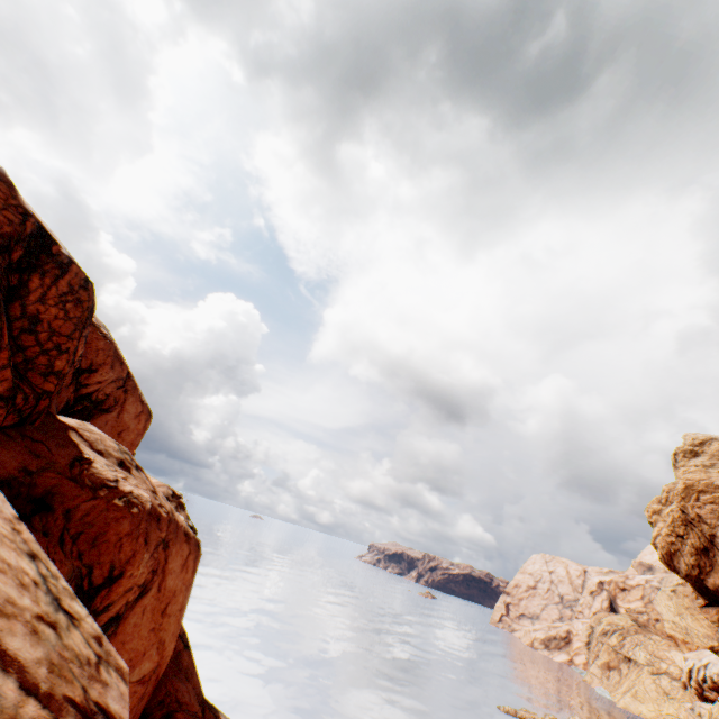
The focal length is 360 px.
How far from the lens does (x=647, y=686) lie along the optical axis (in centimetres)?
7131

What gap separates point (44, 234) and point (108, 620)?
13.6m

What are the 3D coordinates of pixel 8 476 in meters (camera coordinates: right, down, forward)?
(-10.57, 3.54, 10.83)

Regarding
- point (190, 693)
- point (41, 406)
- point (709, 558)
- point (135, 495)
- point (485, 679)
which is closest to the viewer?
point (41, 406)

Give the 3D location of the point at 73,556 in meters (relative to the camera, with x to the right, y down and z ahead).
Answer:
(-9.28, 6.40, 11.67)

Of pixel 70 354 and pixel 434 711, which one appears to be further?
pixel 434 711

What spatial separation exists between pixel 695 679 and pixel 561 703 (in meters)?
27.5

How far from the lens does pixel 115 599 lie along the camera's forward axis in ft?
42.7

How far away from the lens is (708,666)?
2562 inches

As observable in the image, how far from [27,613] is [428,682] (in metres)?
67.6

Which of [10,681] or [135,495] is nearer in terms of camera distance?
[10,681]

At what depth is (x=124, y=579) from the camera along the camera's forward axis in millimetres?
13164

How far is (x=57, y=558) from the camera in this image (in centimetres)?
1087

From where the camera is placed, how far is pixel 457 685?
5478 centimetres

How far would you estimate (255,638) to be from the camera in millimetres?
49781

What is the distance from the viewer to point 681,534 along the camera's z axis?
41.4m

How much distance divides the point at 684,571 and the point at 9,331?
61.0 m

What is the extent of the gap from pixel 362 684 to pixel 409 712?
6.60 metres

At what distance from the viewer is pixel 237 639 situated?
47.6 meters

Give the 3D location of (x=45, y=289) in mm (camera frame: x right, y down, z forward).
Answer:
(-10556, -2361, 12086)

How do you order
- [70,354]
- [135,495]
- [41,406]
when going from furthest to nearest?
[135,495] > [70,354] > [41,406]

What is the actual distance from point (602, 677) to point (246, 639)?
82959mm

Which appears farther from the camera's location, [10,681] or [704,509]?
[704,509]
